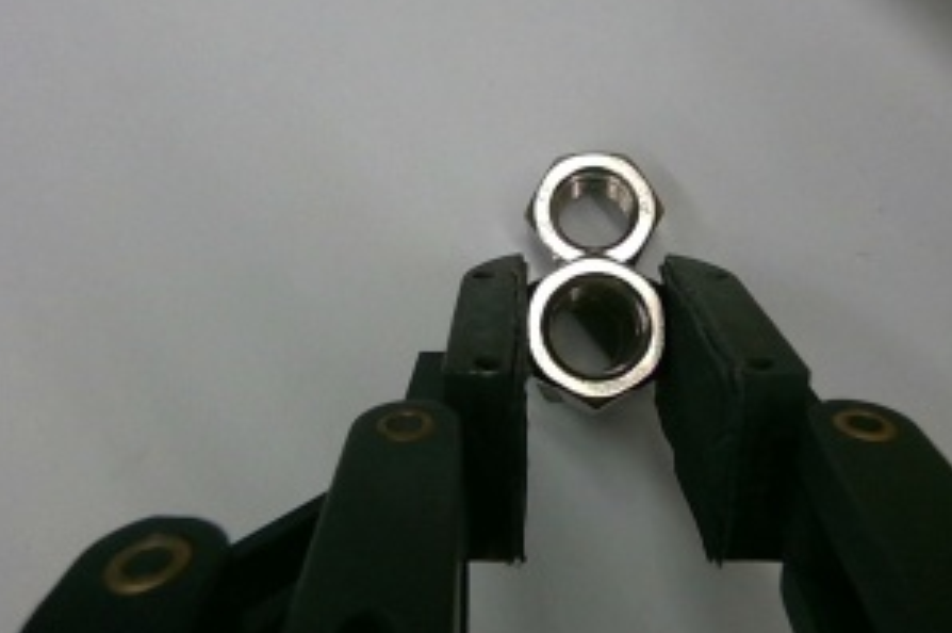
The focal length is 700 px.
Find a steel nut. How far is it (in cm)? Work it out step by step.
Pixel: (595, 174)
Endpoints: (528, 207), (662, 207)
Size in the image = 662 - 528 = 134 px
Real size ~ 2.0 cm
Distance = focal length * real size / size in the image = 700 * 2.0 / 134 = 10.4 cm
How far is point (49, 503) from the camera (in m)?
0.12
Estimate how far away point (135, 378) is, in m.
0.13
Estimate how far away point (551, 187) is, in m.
0.10
